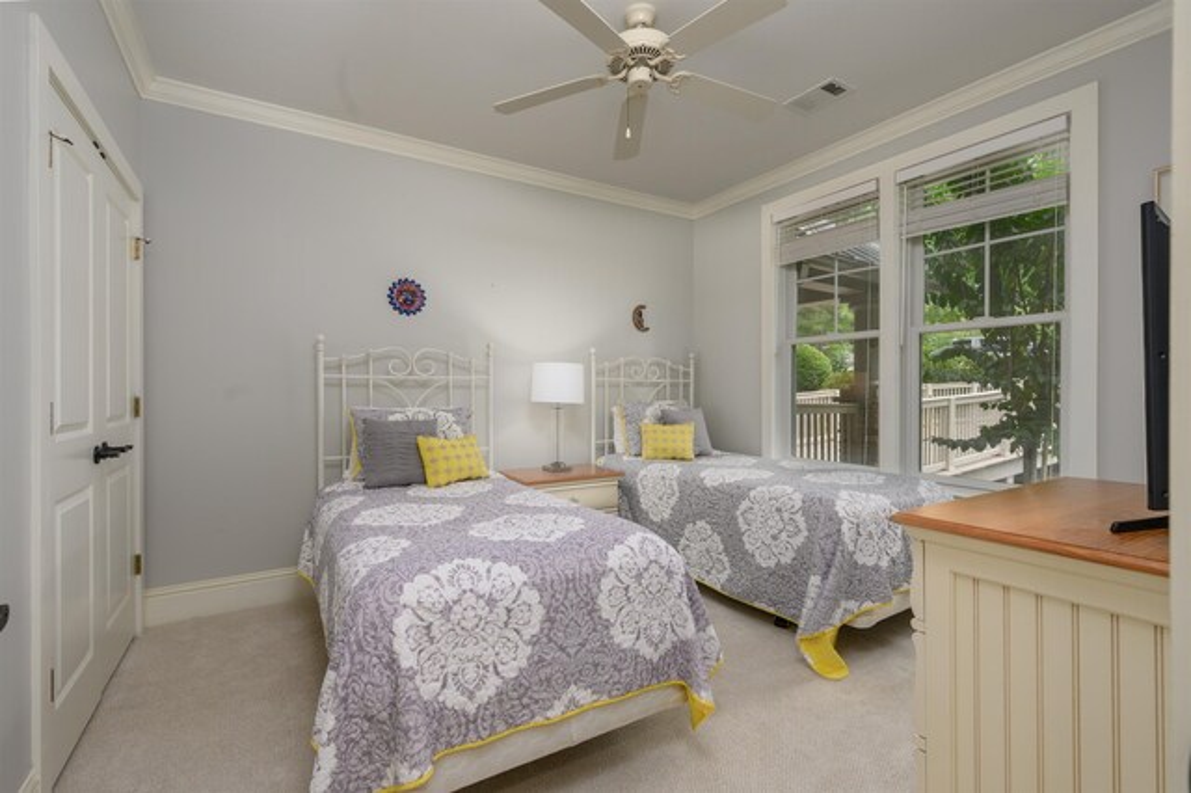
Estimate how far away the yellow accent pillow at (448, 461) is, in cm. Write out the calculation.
Opposite edges: (420, 460), (485, 460)
True size ≈ 33.7 cm
Apparent size = 485 − 420 = 65 px
Focal length ≈ 560 px
Distance from the camera = focal length × true size / apparent size = 560 × 33.7 / 65 = 290.3 cm
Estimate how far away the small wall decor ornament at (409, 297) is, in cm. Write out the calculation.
Opposite edges: (386, 297), (426, 297)
True size ≈ 24.8 cm
Apparent size = 426 − 386 = 40 px
Distance from the camera = focal length × true size / apparent size = 560 × 24.8 / 40 = 347.2 cm
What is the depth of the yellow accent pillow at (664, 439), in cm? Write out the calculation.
Opposite edges: (640, 441), (694, 441)
True size ≈ 36.4 cm
Apparent size = 694 − 640 = 54 px
Distance from the camera = focal length × true size / apparent size = 560 × 36.4 / 54 = 377.5 cm
